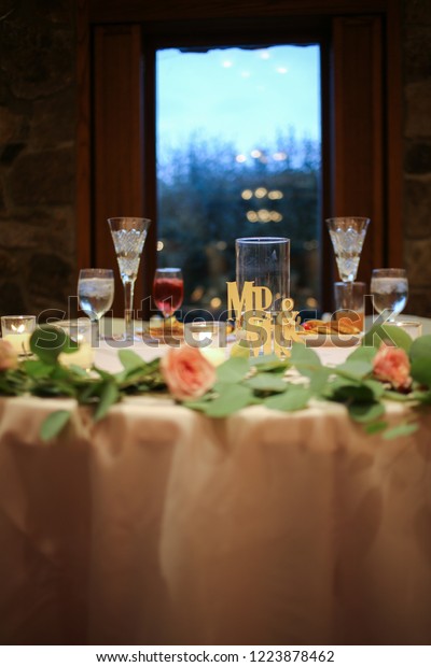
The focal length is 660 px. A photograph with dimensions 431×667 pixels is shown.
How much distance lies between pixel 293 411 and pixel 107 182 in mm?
2707

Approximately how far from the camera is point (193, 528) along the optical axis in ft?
2.39

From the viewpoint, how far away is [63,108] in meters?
3.19

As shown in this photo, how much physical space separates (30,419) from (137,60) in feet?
9.10

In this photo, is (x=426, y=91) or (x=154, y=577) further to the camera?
(x=426, y=91)

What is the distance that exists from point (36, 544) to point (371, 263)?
2589mm

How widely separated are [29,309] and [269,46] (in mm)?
1776

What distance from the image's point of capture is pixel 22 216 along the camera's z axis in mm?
3246

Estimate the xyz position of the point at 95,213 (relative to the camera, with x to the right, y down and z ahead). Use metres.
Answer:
(-0.59, -0.59, 3.25)

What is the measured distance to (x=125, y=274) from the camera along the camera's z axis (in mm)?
1458

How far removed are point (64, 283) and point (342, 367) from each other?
2602 mm

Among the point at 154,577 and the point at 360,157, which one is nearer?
the point at 154,577

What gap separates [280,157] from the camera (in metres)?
4.82

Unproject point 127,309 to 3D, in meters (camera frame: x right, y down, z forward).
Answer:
(-0.19, -0.05, 1.39)

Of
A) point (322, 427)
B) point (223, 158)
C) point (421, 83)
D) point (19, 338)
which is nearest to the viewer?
point (322, 427)

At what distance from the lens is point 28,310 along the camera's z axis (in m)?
3.29

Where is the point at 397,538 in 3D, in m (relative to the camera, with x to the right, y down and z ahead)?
(0.20, 0.23, 0.74)

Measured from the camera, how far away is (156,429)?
723mm

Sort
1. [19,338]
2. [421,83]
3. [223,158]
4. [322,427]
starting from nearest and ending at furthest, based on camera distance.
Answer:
[322,427] → [19,338] → [421,83] → [223,158]

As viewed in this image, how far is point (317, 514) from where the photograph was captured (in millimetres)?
736

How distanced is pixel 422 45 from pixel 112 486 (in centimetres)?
292

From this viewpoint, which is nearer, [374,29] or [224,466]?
[224,466]

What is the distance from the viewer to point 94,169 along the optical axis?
323cm
